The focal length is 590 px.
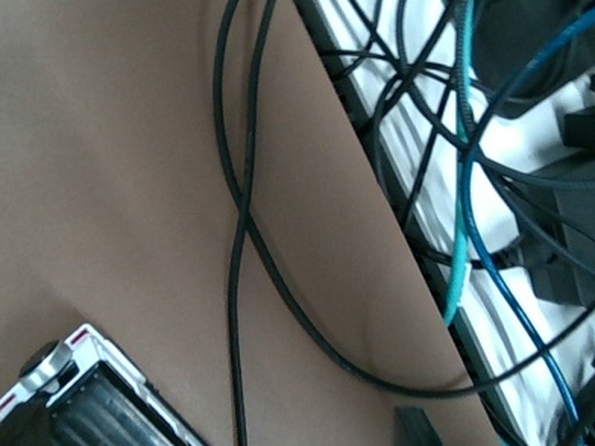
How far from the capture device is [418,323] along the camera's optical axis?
323 mm

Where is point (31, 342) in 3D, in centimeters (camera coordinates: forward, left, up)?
(23.8, 11.1, -4.9)

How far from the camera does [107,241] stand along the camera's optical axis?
0.821 feet

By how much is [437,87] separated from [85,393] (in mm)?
241

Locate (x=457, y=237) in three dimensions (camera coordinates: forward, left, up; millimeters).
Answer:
(323, -86, -8)

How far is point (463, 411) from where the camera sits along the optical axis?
33.7 centimetres

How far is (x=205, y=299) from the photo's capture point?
0.271 m

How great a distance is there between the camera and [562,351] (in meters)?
0.370

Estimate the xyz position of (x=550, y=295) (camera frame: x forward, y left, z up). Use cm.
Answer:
(36.0, -15.1, -4.3)

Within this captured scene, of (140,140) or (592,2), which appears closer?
(140,140)

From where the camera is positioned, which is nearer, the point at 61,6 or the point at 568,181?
the point at 61,6

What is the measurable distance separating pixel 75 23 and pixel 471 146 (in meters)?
0.187

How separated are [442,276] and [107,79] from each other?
0.214 meters

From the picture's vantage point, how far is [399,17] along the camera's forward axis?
314mm

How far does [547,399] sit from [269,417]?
18.5 centimetres

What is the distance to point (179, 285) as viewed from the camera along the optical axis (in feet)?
0.869

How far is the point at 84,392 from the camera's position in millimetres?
211

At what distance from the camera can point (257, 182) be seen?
0.917 feet

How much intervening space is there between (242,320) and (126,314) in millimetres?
55

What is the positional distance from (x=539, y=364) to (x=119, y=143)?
0.911ft

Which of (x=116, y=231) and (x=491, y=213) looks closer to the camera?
(x=116, y=231)
